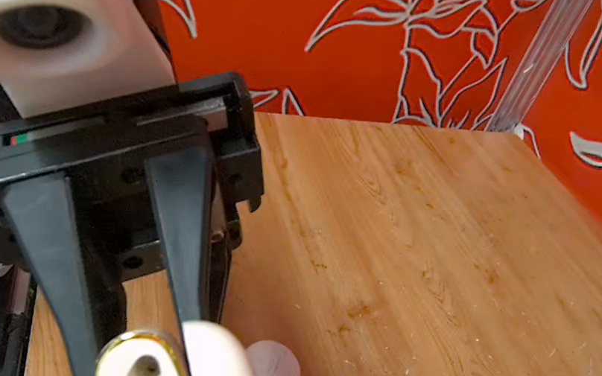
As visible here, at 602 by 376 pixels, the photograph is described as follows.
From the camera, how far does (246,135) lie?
0.19m

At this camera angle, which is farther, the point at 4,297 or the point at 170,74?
the point at 4,297

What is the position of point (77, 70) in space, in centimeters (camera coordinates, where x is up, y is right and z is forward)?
(2.6, -5.4, 11.9)

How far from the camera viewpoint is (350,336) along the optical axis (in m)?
0.46

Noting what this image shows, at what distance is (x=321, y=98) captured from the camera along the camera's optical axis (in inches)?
31.32

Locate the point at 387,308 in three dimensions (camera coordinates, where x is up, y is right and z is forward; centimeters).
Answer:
(-11.1, 8.4, 49.3)

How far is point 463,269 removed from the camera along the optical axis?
22.45 inches

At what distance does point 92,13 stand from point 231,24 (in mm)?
602

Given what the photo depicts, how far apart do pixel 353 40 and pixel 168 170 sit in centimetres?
63.5

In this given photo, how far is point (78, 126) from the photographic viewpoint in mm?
162

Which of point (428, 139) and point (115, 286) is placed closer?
point (115, 286)

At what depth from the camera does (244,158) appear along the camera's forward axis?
19.0 centimetres

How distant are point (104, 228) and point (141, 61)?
61 millimetres

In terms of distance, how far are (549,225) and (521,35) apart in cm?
31.7

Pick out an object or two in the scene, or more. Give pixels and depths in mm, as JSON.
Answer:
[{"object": "flat white disc", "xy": [273, 371], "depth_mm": 382}]

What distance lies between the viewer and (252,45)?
707 mm

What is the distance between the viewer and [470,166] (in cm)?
74.9

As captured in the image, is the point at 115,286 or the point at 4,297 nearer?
the point at 115,286
